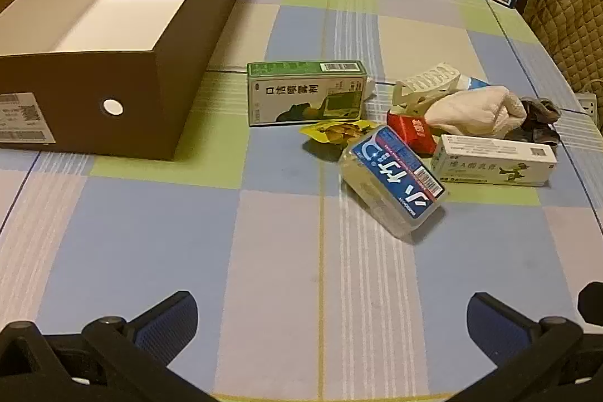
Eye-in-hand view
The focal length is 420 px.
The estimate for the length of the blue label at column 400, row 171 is 70 millimetres.
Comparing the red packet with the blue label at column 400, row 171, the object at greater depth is the red packet.
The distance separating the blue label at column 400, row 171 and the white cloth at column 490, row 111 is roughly 126 millimetres.
